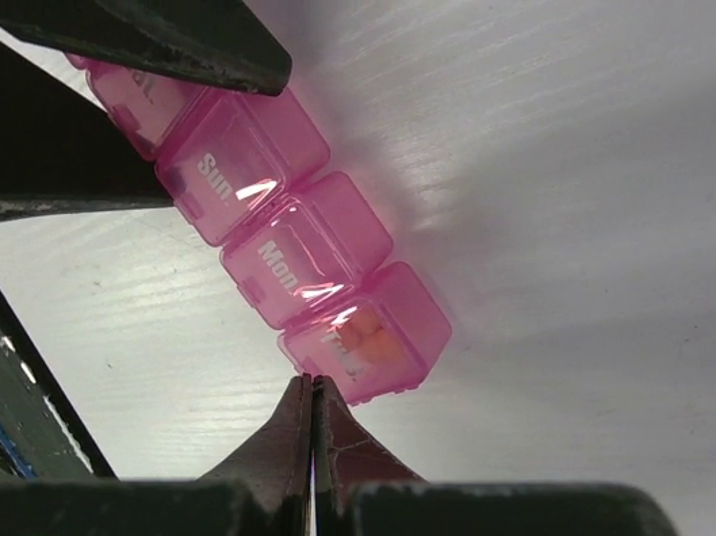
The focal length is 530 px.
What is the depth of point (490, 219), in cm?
12.9
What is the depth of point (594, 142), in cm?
11.2
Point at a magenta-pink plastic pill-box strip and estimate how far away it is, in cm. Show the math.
Pixel: (301, 237)
Endpoints: (210, 244), (328, 158)
Apparent span = sqrt((328 - 210)^2 + (244 - 158)^2) = 146 px
Actual span: about 3.8 cm
Depth = focal length * actual span / apparent span = 530 * 3.8 / 146 = 13.8 cm
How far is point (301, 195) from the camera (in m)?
0.125
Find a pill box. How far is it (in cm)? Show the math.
Pixel: (379, 344)
Endpoints: (322, 374), (438, 304)
Apparent span = sqrt((438 - 322)^2 + (374 - 304)^2) = 135 px
Actual span: about 3.6 cm
Depth = focal length * actual span / apparent span = 530 * 3.6 / 135 = 14.1 cm
